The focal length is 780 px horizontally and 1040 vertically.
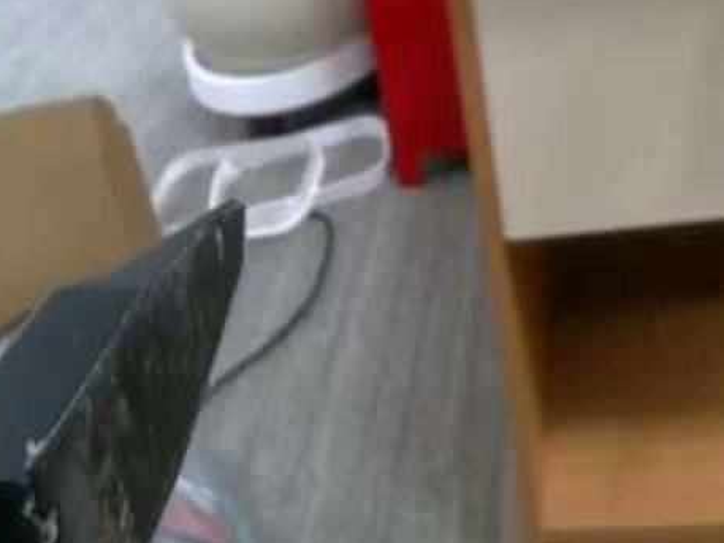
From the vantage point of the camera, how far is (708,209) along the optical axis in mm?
417

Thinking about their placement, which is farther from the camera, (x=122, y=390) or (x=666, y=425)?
(x=666, y=425)

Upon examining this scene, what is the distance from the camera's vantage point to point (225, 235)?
123 millimetres

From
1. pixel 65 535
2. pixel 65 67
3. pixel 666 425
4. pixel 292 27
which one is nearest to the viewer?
pixel 65 535

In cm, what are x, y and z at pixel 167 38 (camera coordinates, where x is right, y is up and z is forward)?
(-37.3, 34.2, 156.5)

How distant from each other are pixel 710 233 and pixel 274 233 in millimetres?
549

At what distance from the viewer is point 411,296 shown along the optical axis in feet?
2.938

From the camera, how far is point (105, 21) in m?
1.710

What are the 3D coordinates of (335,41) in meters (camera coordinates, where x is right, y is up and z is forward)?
(-0.036, 0.244, 1.100)

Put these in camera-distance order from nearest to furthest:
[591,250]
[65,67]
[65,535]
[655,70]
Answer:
1. [65,535]
2. [655,70]
3. [591,250]
4. [65,67]

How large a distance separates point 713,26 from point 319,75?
31.25 inches

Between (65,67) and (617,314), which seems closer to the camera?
(617,314)

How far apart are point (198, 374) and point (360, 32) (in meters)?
1.035

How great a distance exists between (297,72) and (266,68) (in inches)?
1.67

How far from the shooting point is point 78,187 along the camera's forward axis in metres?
0.913

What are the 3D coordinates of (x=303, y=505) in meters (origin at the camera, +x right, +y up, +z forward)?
(-0.052, -0.162, 0.749)

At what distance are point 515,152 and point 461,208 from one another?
21.78 inches

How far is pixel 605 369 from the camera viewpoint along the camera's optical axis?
65.3 centimetres

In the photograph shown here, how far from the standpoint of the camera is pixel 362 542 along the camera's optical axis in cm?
70.6

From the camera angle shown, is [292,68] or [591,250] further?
[292,68]

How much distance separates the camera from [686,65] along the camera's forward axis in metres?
0.376

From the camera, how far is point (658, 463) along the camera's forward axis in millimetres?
582

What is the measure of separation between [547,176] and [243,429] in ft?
1.603
